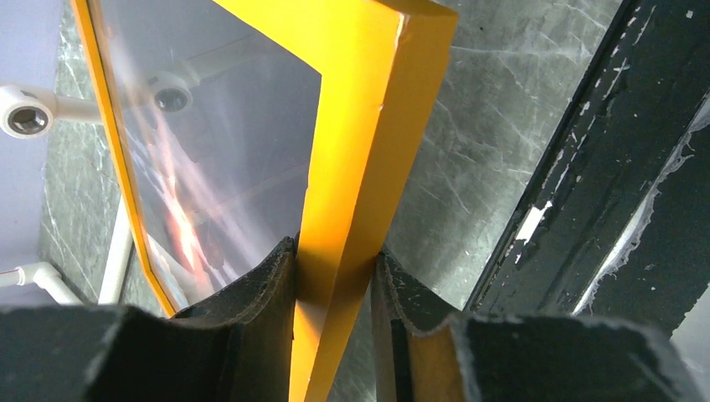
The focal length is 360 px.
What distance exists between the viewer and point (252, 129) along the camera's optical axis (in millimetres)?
154

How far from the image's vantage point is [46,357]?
0.104 ft

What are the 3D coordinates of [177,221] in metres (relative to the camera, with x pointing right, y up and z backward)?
(-0.141, -0.015, -0.288)

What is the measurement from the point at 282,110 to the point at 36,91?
0.345m

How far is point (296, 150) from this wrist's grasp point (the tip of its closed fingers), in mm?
44

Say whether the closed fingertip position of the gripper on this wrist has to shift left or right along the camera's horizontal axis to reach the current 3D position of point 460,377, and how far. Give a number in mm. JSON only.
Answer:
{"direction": "right", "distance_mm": 17}

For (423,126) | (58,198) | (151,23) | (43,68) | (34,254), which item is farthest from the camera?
(34,254)

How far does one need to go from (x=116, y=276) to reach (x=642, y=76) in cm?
64.3

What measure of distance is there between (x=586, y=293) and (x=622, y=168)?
0.094 m

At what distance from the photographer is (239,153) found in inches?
6.75

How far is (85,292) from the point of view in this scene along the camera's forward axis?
606 mm

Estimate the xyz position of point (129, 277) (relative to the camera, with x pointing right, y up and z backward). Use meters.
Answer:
(-0.339, -0.112, -0.541)

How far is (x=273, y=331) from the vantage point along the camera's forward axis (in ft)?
0.285

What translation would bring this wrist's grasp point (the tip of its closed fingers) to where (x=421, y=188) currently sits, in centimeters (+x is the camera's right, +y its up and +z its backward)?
(6.6, 3.1, -17.1)

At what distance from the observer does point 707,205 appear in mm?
230

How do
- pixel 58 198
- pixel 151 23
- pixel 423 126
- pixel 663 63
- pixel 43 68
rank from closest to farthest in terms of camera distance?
pixel 423 126
pixel 151 23
pixel 663 63
pixel 43 68
pixel 58 198

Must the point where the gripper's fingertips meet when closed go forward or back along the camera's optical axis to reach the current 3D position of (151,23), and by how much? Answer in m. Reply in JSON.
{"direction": "forward", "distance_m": 0.052}

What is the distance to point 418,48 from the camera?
0.240ft

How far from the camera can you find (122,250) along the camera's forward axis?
513 mm

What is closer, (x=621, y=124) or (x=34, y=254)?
(x=621, y=124)

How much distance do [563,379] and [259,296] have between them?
69 millimetres

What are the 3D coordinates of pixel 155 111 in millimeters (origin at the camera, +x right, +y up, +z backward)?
(-136, 62, -245)

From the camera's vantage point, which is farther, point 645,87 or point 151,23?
point 645,87

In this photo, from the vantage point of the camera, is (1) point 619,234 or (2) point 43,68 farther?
(2) point 43,68

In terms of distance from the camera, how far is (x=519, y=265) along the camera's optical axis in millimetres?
289

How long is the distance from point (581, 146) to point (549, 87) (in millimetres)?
50

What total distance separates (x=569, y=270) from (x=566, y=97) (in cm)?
13.0
